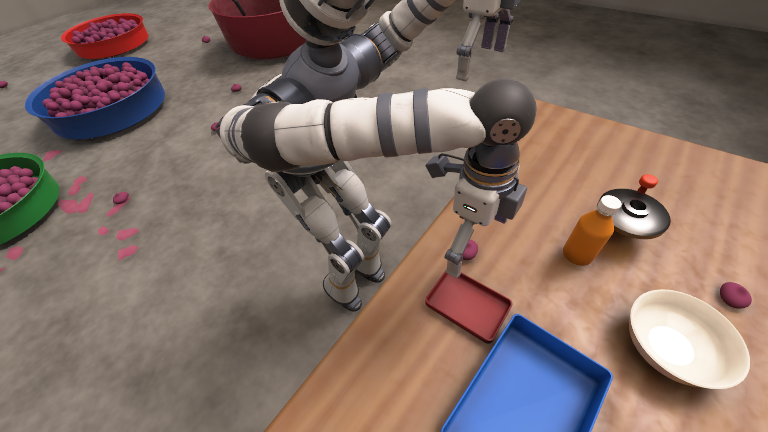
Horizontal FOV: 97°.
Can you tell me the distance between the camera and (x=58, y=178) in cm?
220.0

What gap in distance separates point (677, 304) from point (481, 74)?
2.52 metres

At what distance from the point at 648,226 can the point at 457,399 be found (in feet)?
1.51

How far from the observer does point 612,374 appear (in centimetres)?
53.2

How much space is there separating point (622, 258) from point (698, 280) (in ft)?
0.40

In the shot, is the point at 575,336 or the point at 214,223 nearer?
the point at 575,336

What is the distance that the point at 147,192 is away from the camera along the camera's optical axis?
2.06 m

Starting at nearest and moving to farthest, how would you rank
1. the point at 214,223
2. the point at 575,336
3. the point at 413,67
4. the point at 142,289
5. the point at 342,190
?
the point at 575,336
the point at 342,190
the point at 142,289
the point at 214,223
the point at 413,67

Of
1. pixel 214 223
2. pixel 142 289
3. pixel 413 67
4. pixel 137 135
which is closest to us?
pixel 142 289

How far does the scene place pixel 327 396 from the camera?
0.54 m

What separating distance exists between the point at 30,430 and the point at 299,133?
1.72 meters

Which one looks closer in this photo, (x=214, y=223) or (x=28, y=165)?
(x=214, y=223)

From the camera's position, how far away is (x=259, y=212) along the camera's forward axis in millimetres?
1898

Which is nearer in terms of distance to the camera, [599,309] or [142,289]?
[599,309]

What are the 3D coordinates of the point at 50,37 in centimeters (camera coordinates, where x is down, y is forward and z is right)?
(-198.3, 382.9, -370.4)

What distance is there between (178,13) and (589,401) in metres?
5.24

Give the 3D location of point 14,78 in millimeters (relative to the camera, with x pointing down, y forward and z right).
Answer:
(-1277, 3201, -3431)

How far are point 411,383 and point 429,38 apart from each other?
3.31 meters

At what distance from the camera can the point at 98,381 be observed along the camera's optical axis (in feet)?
4.46

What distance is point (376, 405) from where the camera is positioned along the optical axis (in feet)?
1.72

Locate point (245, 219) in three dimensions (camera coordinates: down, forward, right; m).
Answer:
(0.019, 1.871, -0.752)

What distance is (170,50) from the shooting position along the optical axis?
339.7cm

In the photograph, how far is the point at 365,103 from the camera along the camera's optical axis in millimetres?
365
